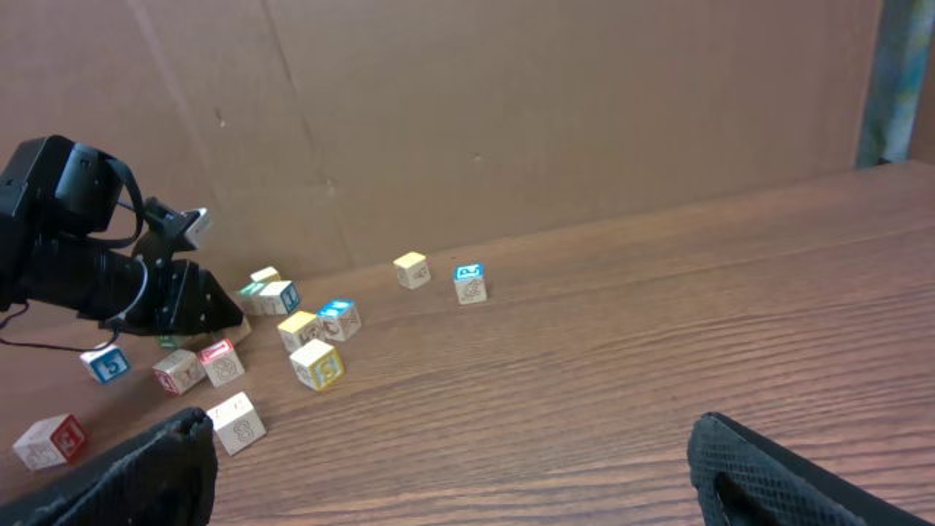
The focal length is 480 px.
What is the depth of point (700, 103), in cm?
55.2
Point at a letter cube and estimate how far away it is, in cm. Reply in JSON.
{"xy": [180, 373], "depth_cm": 44.9}
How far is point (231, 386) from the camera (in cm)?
45.0
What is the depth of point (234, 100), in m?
0.55
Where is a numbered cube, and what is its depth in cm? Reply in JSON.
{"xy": [50, 444], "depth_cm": 39.0}
